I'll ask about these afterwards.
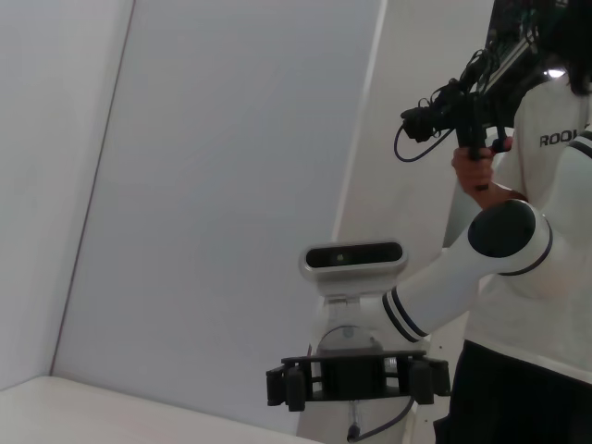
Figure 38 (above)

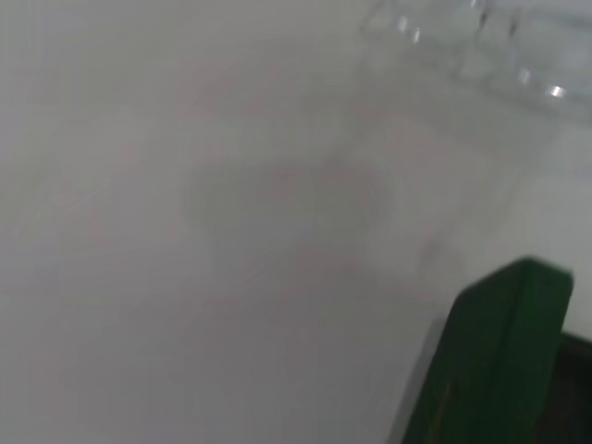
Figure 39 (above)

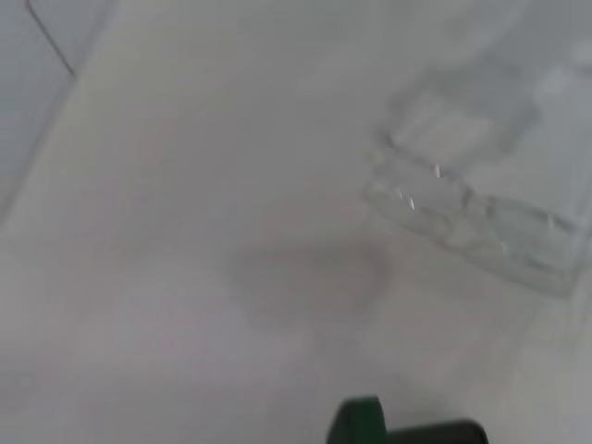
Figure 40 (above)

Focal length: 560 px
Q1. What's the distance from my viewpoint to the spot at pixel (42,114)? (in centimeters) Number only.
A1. 47.3

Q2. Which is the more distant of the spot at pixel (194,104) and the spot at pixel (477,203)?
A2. spot at pixel (194,104)

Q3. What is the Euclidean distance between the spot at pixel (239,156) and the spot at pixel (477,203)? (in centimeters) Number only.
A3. 17.5

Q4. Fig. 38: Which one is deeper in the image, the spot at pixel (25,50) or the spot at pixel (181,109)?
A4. spot at pixel (181,109)

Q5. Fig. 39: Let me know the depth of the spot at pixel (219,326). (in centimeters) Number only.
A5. 27.0

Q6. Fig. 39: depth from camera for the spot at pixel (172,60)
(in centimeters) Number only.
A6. 35.1

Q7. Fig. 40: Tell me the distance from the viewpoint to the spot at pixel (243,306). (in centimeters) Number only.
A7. 35.8

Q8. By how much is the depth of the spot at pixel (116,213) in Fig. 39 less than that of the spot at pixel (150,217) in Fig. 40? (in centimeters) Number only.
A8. 10.3

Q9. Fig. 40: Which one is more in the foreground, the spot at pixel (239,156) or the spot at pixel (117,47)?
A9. spot at pixel (239,156)

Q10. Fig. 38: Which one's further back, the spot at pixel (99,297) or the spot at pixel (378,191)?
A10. spot at pixel (378,191)

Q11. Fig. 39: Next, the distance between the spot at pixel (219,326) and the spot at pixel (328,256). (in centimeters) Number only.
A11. 6.3

